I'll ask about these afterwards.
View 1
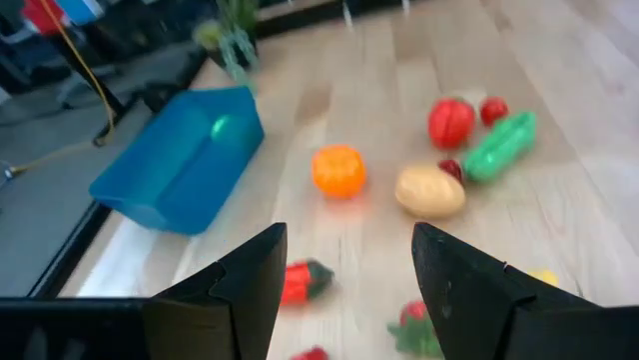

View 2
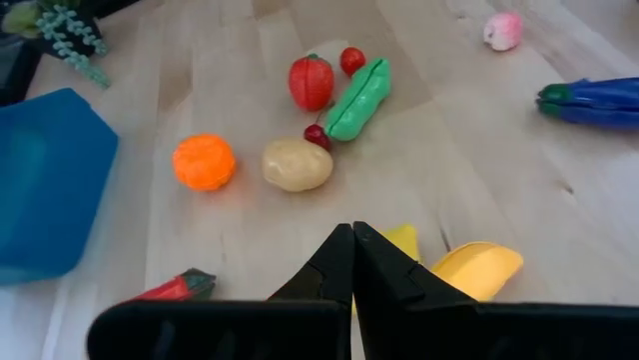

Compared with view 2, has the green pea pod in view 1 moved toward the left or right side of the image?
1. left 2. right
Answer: 2. right
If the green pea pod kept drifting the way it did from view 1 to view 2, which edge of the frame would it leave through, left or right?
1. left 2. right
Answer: 1. left
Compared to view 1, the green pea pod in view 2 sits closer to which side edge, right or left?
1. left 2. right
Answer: 1. left
